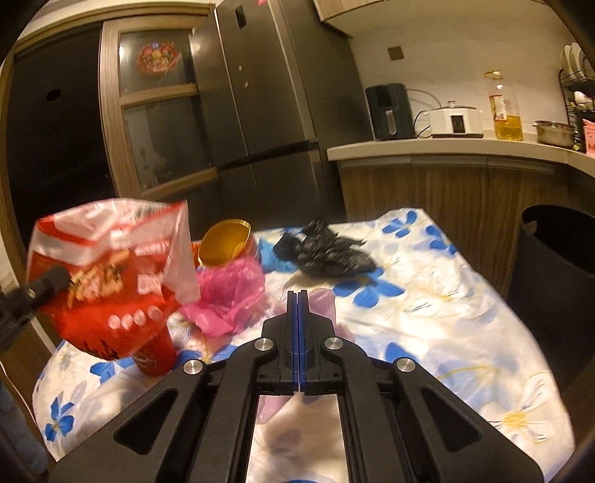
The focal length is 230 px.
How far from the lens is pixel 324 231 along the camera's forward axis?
31.5 cm

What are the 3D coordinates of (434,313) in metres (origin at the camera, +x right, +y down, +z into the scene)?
(0.149, 0.075, 0.206)

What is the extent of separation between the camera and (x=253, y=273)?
0.260m

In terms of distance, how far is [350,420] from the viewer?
0.046 meters

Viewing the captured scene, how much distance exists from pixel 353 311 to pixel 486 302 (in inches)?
6.02

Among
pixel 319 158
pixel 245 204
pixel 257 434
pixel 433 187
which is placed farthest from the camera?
pixel 245 204

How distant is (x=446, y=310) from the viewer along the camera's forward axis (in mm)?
204

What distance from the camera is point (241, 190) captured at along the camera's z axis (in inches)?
47.47

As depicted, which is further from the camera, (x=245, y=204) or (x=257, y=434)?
(x=245, y=204)

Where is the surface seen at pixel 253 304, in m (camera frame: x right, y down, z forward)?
(-0.048, 0.069, 0.250)

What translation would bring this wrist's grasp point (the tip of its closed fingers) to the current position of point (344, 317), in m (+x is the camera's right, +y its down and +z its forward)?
(0.050, 0.041, 0.099)

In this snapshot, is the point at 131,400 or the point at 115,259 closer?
the point at 115,259

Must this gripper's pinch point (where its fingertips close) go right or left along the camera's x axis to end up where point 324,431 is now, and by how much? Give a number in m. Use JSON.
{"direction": "right", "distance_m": 0.020}

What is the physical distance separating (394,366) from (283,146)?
0.944m

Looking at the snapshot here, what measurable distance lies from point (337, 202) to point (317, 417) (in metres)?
0.918

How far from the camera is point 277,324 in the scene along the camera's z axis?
0.314 ft

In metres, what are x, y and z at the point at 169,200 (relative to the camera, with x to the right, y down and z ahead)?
(-0.721, -0.244, 1.149)

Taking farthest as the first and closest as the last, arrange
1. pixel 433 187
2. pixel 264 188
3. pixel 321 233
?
pixel 264 188, pixel 433 187, pixel 321 233

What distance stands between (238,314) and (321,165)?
0.782 m

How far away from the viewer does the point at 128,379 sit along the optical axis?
0.548ft

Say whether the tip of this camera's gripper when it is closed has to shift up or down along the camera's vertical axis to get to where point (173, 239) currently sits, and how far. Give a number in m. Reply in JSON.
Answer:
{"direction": "up", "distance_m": 0.039}

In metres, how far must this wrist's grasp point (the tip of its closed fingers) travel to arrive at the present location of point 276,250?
0.164

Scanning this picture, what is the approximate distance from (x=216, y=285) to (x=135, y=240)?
0.135m

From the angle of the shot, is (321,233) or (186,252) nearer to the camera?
(186,252)

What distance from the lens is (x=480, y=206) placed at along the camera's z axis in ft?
1.984

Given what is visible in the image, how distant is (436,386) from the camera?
5.1 centimetres

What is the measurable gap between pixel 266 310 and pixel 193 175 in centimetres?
123.0
